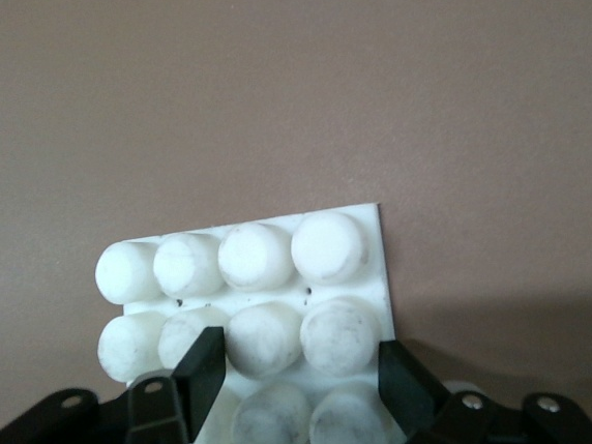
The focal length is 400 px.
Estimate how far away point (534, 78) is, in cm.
14.8
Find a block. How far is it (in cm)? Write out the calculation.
Position in the image: (293, 284)
Opposite edges: (98, 353), (392, 325)
Span in the image = √((392 − 98)² + (353 − 325)²) = 295 px
Actual span ≈ 12.1 cm
Depth = focal length × actual span / span in the image = 400 × 12.1 / 295 = 16.4 cm
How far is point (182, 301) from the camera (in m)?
0.17
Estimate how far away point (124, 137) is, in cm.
21.4
